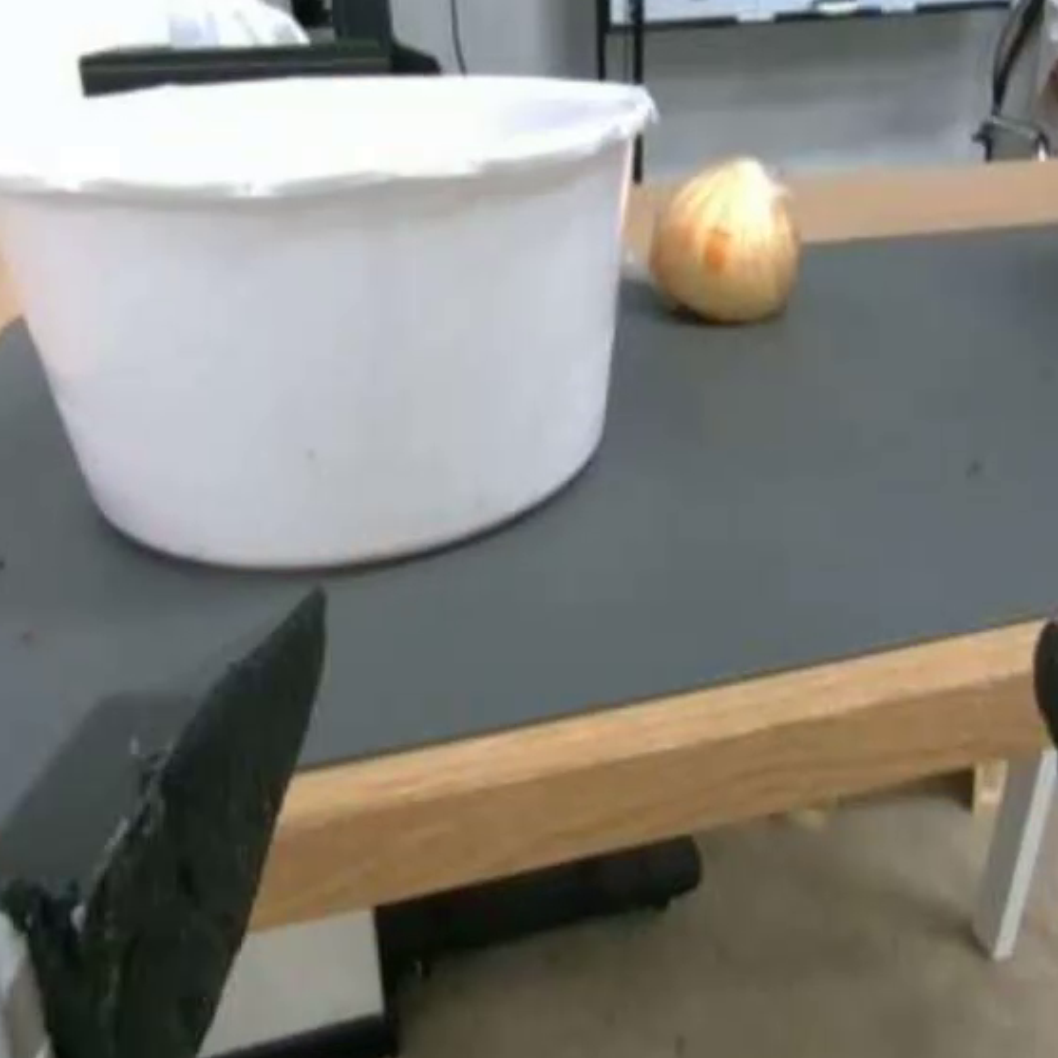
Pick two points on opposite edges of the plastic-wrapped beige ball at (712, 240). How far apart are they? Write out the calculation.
Real span: about 7.4 cm
Edge pixels: (654, 240), (798, 240)
Span in pixels = 798 - 654 = 144 px
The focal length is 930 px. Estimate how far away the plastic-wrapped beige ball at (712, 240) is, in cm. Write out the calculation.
Distance from the camera = focal length * real span / span in pixels = 930 * 7.4 / 144 = 47.8 cm
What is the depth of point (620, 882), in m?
1.272
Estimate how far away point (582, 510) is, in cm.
32.5
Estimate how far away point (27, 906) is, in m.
0.080
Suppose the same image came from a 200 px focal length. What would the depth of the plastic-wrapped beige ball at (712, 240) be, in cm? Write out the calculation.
Distance from the camera = focal length * real span / span in pixels = 200 * 7.4 / 144 = 10.3 cm
